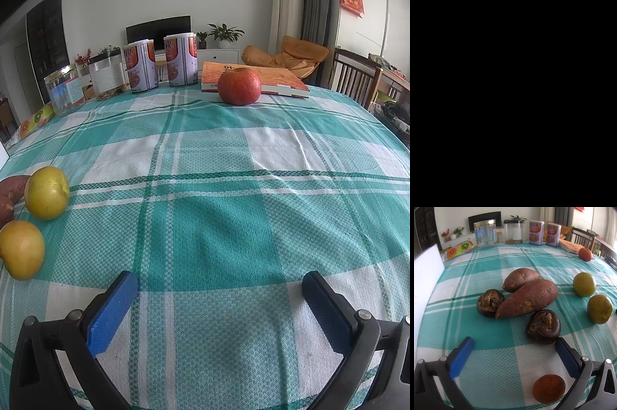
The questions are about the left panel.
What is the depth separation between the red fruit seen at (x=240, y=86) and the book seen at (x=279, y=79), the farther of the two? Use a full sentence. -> The book seen at (x=279, y=79) is farther from the camera than the red fruit seen at (x=240, y=86) by 0.075 meters.
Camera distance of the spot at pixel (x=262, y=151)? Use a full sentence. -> The spot at pixel (x=262, y=151) is at a depth of 0.181 meters.
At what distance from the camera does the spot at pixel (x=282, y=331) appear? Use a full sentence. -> From where the picture was taken, the spot at pixel (x=282, y=331) is about 0.084 meters away.
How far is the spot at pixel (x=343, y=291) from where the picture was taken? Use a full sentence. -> The depth at the spot at pixel (x=343, y=291) is 0.093 meters.
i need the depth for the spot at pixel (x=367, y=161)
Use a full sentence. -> The distance between the lens and the spot at pixel (x=367, y=161) is 0.175 meters.
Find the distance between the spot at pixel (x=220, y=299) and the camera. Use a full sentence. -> The spot at pixel (x=220, y=299) lies at roughly 0.100 meters from the camera.
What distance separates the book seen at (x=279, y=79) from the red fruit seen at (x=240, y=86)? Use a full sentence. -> The book seen at (x=279, y=79) and the red fruit seen at (x=240, y=86) are 0.150 meters apart.
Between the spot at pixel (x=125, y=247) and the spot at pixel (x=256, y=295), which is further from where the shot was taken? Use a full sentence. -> When the spot at pixel (x=256, y=295) and the spot at pixel (x=125, y=247) are compared by camera distance, the farther is the spot at pixel (x=125, y=247).
